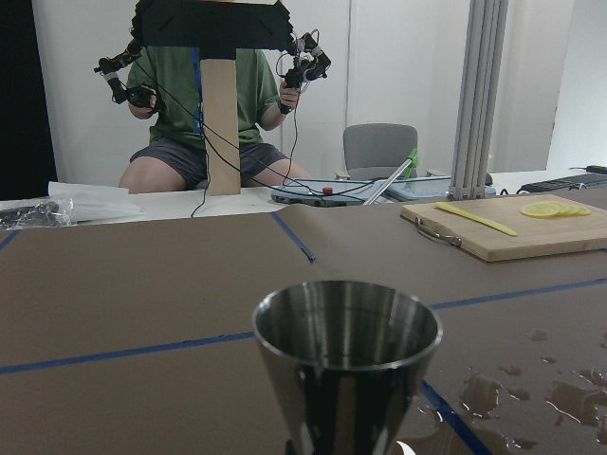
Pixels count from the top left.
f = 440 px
the spot at pixel [475, 322] depth estimate = 42 cm
depth reading for the spot at pixel [278, 173] = 160 cm
farther-by the spot at pixel [37, 207] vs the spot at pixel [520, 430] = 68 cm
depth order the spot at pixel [241, 305] vs the spot at pixel [429, 354] - farther = The spot at pixel [241, 305]
the spot at pixel [89, 143] distance to camera = 234 cm
Euclidean the spot at pixel [241, 305]–the spot at pixel [520, 430] = 27 cm
